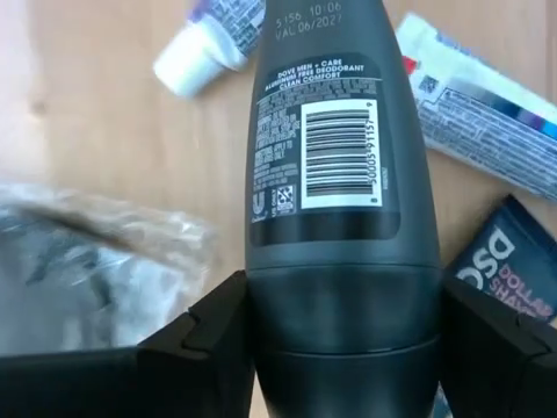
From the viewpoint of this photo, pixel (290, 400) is 7.4 centimetres away.
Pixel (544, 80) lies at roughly 12.4 centimetres from the camera.
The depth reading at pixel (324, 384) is 7.0 centimetres.
